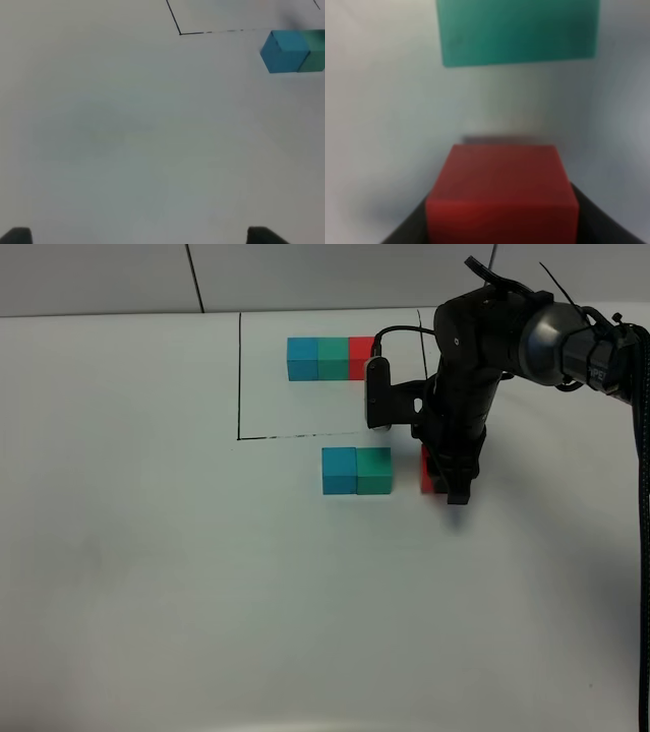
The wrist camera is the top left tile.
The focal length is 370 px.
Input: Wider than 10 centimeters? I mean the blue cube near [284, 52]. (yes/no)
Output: No
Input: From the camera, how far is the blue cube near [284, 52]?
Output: About 43.9 centimeters
